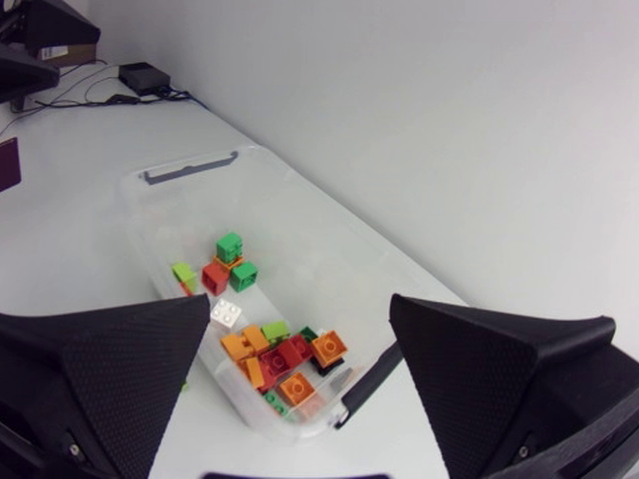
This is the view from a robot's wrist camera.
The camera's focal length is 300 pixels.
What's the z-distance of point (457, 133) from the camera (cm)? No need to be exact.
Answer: 44 cm
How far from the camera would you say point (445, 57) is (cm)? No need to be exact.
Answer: 40 cm
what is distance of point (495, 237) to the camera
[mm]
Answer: 470 mm
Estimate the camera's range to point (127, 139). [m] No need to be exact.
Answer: 0.58 m
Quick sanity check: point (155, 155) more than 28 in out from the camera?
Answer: No
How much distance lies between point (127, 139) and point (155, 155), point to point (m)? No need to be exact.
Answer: 0.11 m
